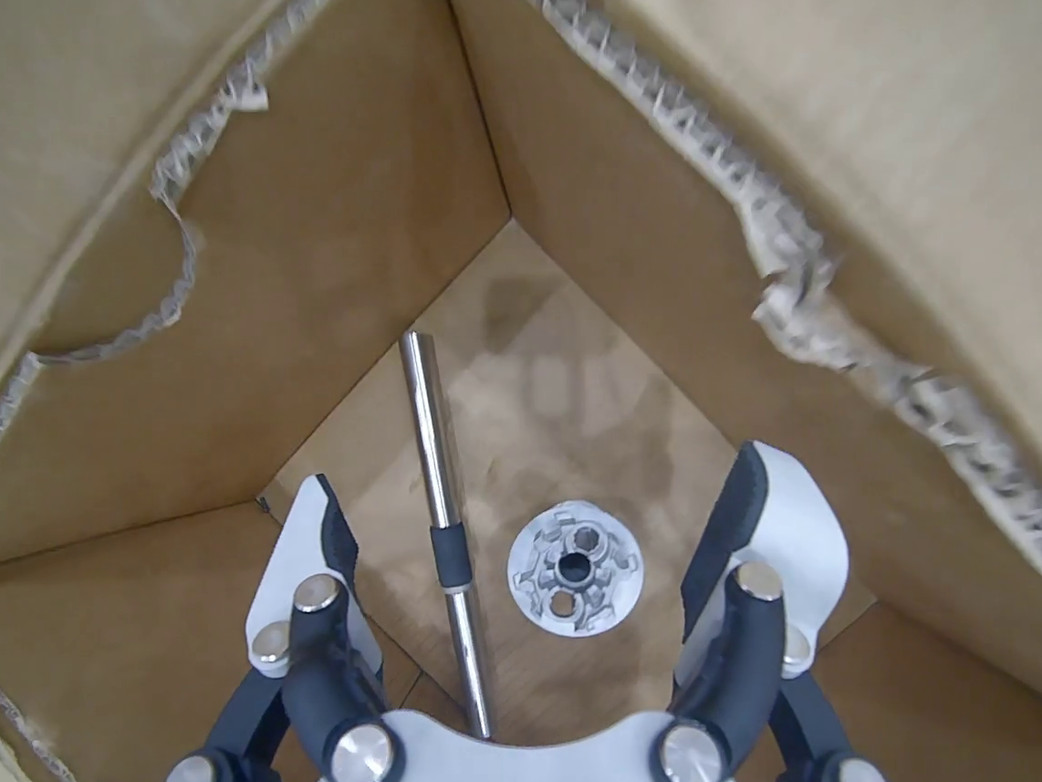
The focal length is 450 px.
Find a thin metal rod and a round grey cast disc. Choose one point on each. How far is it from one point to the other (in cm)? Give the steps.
Thin metal rod: at (421, 369), depth ≈ 22.9 cm
Round grey cast disc: at (575, 563), depth ≈ 22.5 cm
Difference across the image ≈ 12.7 cm
Depth difference = 22.9 − 22.5 = 0.4 cm
Total distance = √(difference across the image² + depth difference²) = √(12.7² + 0.4²) = 12.7 cm
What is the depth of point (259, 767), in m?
0.074
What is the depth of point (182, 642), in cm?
16.9
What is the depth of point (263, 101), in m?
0.093
